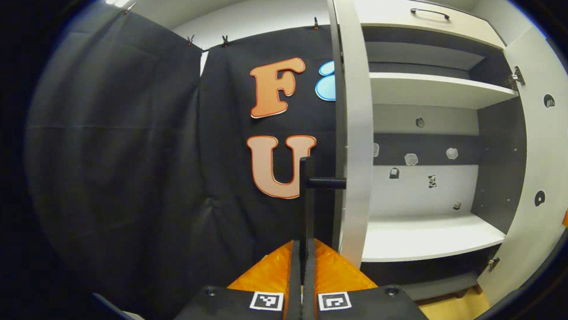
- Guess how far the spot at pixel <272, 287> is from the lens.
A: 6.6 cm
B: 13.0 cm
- A
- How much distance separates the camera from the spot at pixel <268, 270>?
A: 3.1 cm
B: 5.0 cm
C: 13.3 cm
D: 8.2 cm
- D
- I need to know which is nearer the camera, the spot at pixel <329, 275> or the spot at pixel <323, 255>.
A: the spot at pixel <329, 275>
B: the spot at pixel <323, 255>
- A
